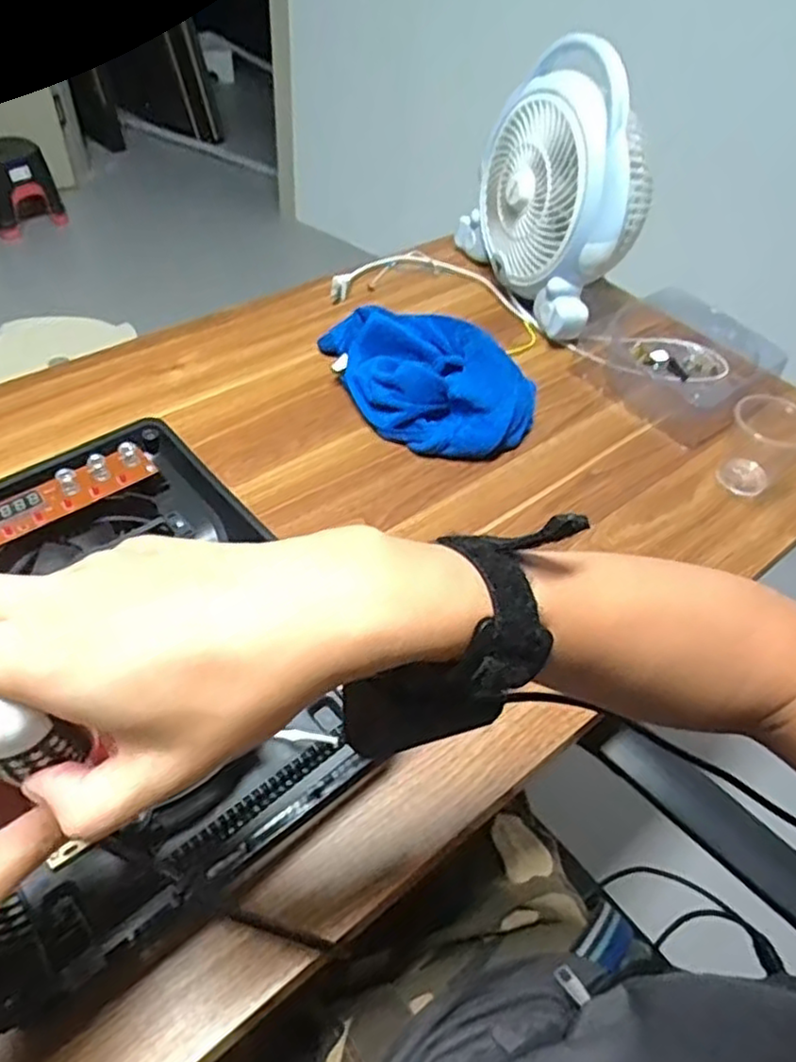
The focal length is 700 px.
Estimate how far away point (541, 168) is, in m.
0.741
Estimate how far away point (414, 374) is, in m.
0.681
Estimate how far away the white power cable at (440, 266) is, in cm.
87.5
